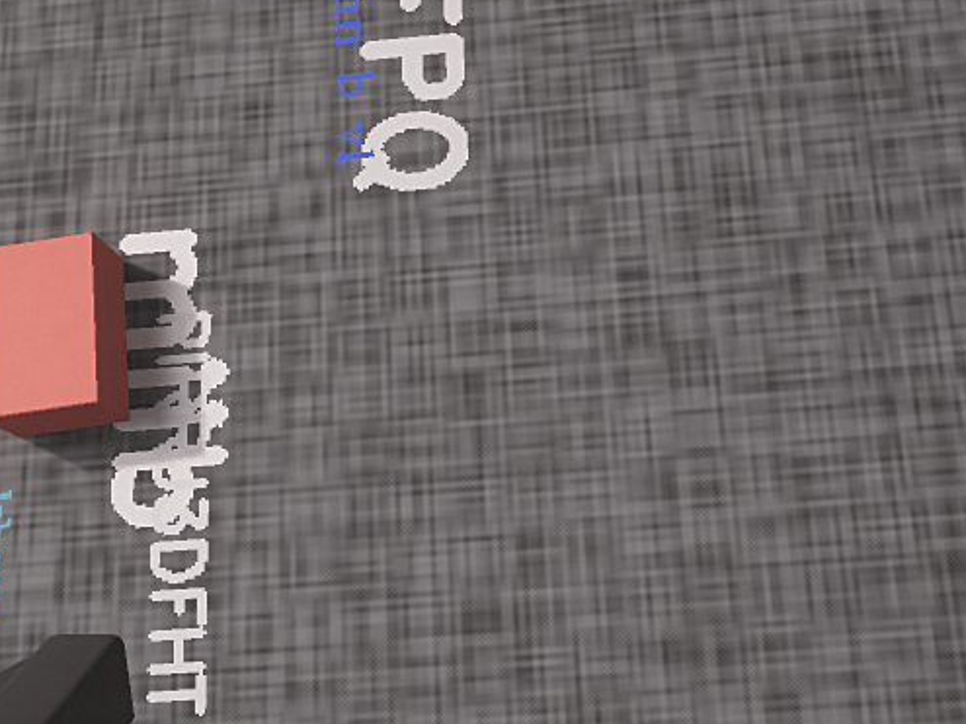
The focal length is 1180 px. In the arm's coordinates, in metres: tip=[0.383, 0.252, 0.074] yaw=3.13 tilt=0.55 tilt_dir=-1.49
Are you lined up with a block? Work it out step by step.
Block: pixel (53, 336)
Where the gripper would land: (613, 704)
Error right in the picture ≈ -0.117 m
Error up in the picture ≈ 0.078 m
Picture right, in the arm's axes = (cos(yaw), sin(yaw)) = (cos(3.13), sin(3.13)) = (-1.000, 0.012)
Picture up, in the arm's axes = (-sin(yaw), cos(yaw)) = (-0.012, -1.000)
Move = error right · picture right + error up · picture up = -0.117 · (-1.000, 0.012) + 0.078 · (-0.012, -1.000) = (0.116, -0.079) m
Goal = tip + move = (0.383, 0.252) + (0.116, -0.079) = (0.499, 0.173) m
Length of the move = √(0.116² + (-0.079)²) = 0.140 m
Lined up (within 0.02 m)? 0.140 ≥ 0.02, so no
